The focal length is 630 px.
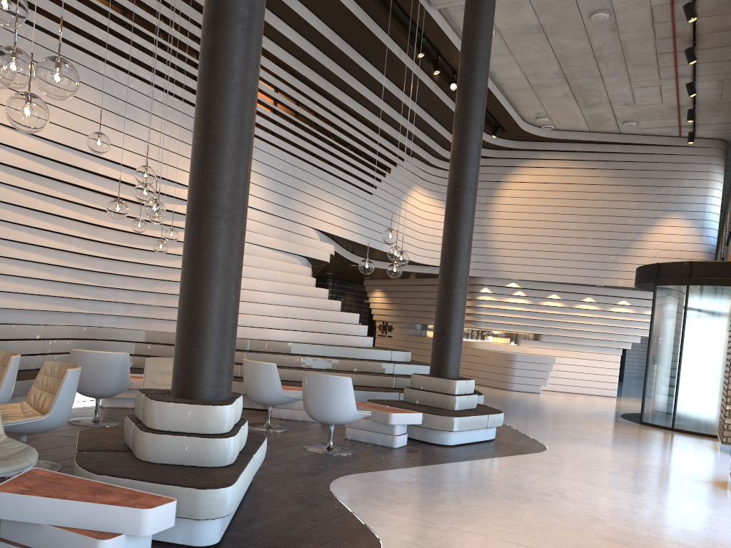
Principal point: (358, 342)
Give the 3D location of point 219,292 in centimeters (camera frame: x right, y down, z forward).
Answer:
(-84, -30, 383)

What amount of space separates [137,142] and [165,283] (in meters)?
1.94

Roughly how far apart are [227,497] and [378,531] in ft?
3.42

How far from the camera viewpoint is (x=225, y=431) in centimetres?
376

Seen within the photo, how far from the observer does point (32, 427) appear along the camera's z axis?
4340 millimetres

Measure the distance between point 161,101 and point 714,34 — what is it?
8210 mm

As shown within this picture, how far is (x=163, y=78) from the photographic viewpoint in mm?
7810

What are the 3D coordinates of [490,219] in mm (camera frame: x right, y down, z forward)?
(3240, -2998, 15379)

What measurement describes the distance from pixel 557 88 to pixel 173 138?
7782 millimetres

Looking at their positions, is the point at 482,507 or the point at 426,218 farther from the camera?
the point at 426,218

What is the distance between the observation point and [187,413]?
365 centimetres

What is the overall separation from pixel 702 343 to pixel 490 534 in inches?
302

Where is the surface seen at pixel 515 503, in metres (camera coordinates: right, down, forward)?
(1.20, 1.24, 4.83)

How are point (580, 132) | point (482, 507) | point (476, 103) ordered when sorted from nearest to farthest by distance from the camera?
1. point (482, 507)
2. point (476, 103)
3. point (580, 132)

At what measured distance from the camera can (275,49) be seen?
9574 mm

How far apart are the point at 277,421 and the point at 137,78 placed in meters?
4.48

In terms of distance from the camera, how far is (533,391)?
50.0 feet

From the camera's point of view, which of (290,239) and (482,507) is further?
(290,239)

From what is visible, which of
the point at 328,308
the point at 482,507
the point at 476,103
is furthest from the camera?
the point at 328,308

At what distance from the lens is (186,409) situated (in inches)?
144

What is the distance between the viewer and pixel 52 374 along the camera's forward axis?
482cm

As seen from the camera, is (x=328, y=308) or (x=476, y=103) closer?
(x=476, y=103)

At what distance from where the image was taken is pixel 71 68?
2548 mm
